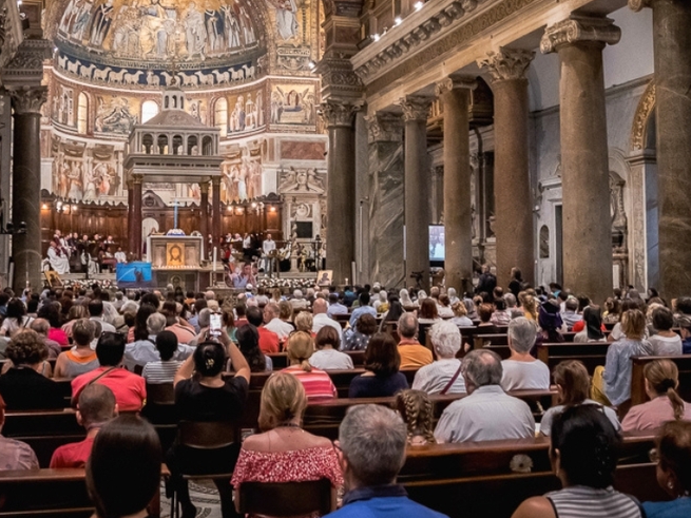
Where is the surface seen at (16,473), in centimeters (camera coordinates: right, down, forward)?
(-132, 86, 315)

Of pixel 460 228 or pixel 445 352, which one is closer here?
pixel 445 352

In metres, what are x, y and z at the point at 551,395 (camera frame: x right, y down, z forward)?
(1.42, 0.94, 5.67)

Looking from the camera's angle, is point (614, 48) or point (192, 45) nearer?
point (614, 48)

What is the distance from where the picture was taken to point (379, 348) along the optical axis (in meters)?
5.40

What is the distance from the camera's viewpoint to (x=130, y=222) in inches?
1213

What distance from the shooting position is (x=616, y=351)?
22.0 feet

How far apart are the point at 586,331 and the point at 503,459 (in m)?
5.61

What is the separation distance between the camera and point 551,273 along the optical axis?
23.0 metres

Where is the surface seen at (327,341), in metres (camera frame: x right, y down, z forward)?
(-0.16, 0.72, 7.06)

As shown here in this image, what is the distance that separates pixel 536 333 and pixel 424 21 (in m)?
13.4

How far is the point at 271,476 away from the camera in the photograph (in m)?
3.46

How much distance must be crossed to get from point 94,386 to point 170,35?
37.0 m

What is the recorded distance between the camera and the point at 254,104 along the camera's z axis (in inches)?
1485

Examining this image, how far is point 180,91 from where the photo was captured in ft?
119

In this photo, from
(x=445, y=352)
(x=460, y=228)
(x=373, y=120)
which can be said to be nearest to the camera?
(x=445, y=352)

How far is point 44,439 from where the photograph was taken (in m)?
4.60

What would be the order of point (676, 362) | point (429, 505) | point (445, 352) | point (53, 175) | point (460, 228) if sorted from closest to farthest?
point (429, 505) < point (445, 352) < point (676, 362) < point (460, 228) < point (53, 175)

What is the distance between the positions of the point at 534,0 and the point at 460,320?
23.8 feet

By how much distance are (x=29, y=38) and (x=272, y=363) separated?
1609 centimetres

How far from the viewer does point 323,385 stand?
5250 mm

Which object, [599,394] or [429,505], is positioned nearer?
[429,505]

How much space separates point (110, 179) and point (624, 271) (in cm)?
2595
